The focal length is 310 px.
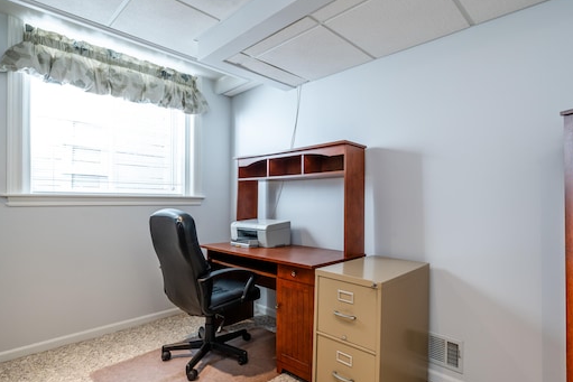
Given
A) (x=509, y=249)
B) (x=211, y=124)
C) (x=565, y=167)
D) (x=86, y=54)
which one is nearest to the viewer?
(x=565, y=167)

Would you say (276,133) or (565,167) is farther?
(276,133)

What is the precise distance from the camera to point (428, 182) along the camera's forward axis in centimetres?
204

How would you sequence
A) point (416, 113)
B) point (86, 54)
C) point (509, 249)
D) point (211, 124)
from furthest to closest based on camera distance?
point (211, 124), point (86, 54), point (416, 113), point (509, 249)

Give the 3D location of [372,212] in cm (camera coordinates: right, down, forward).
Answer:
(65, 16, 233)

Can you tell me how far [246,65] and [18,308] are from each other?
250 cm

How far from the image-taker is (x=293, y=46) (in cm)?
222

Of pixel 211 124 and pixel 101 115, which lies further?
pixel 211 124

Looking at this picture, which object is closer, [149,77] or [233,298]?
[233,298]

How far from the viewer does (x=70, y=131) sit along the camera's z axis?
2.69 meters

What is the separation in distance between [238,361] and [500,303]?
5.70 feet

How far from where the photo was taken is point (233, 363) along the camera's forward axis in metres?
2.24

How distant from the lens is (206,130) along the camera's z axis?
138 inches

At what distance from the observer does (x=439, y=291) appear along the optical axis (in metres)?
1.97

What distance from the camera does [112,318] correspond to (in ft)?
9.17

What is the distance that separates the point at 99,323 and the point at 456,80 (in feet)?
10.9

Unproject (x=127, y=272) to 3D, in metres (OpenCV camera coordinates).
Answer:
(-1.43, 0.74, 2.90)

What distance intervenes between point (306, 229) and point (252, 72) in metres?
1.43

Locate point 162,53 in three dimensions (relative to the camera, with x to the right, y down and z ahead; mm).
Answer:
(-1053, -1173, 2746)

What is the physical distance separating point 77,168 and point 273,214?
173cm

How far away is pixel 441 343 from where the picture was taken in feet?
6.38

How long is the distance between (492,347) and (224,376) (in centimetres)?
166

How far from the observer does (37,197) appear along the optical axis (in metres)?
2.45
